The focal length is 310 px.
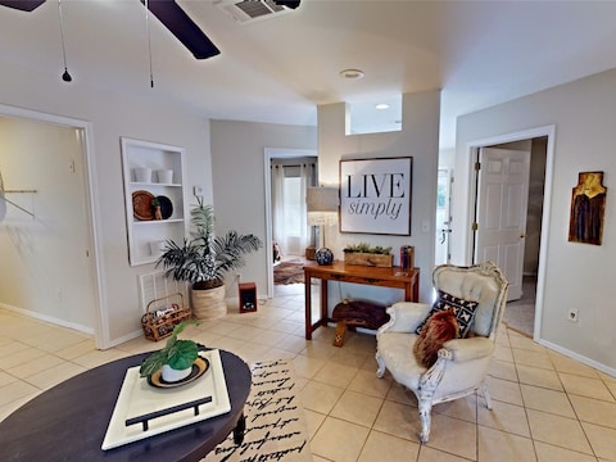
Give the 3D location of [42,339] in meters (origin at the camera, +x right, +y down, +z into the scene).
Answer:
(-2.71, 1.13, 3.65)

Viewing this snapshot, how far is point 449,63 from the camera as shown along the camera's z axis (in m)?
2.27

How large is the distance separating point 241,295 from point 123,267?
4.23 ft

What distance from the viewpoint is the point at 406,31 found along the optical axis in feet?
6.15

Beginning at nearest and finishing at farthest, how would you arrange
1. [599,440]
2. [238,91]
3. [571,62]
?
[599,440] < [571,62] < [238,91]

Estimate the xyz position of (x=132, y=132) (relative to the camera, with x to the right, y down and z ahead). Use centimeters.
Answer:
(-174, -100, 344)

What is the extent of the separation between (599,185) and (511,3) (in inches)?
69.6

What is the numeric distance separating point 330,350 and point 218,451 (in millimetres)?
1323

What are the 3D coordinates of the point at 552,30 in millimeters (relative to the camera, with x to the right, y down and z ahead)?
(1480, -1213, 1730)

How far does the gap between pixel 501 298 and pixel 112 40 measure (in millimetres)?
3061

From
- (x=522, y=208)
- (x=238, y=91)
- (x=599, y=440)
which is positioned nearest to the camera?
(x=599, y=440)

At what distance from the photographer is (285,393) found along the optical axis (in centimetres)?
241

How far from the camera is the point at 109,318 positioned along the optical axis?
335cm

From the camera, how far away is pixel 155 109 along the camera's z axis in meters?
3.64

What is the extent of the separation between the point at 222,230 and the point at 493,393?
3582 mm

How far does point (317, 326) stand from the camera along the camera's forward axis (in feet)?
11.3

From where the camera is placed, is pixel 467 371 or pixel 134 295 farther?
pixel 134 295

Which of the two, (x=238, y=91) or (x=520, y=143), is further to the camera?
(x=520, y=143)

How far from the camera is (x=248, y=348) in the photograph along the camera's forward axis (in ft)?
10.4

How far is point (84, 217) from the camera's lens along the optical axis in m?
3.54

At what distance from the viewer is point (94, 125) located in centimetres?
314

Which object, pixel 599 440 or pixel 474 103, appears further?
pixel 474 103

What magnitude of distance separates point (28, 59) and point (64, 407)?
2528 millimetres
